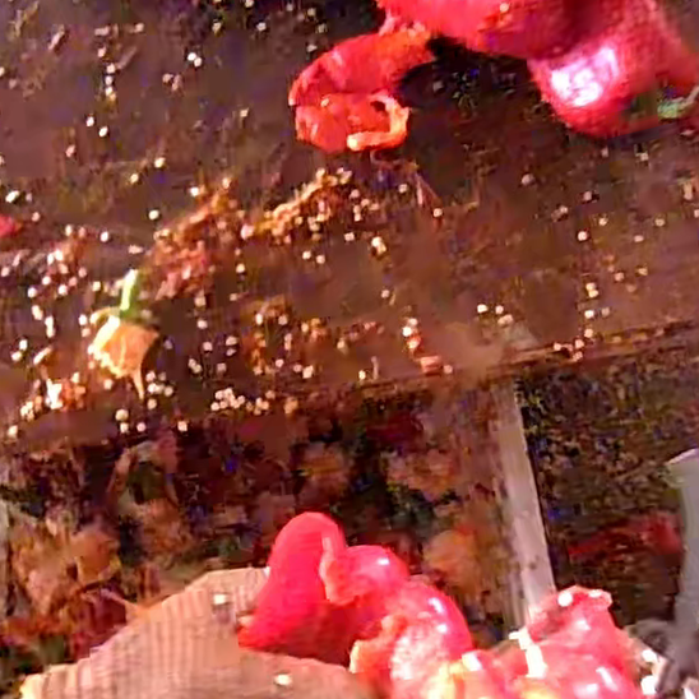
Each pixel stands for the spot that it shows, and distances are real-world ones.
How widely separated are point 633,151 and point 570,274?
0.085 m

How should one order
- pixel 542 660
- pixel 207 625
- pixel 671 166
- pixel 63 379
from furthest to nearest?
pixel 671 166 → pixel 63 379 → pixel 207 625 → pixel 542 660

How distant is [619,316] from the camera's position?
1.629 ft

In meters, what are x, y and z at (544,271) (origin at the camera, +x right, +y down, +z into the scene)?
(0.110, -0.045, 0.501)

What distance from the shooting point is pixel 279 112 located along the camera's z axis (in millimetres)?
524

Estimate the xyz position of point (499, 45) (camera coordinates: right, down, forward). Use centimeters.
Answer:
(8.4, -17.3, 49.1)

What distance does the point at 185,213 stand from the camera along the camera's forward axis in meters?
0.502

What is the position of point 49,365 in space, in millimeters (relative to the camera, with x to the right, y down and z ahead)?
(-168, 9, 474)

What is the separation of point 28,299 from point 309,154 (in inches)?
7.25

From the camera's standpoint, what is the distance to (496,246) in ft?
1.653

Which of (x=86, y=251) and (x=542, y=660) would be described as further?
(x=86, y=251)

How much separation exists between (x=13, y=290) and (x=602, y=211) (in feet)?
1.120

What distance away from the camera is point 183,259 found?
49.3cm

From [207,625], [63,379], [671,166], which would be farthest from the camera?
[671,166]

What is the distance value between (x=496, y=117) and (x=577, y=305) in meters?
0.122

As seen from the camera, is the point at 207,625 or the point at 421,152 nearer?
the point at 207,625

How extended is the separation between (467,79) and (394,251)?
0.115 metres

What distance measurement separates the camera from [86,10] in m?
0.542

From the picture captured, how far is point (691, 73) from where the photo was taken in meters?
0.480

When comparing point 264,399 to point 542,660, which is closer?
point 542,660

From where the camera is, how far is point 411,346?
0.485 m

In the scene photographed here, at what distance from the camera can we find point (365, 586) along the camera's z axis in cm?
30.3

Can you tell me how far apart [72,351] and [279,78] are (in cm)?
20.9
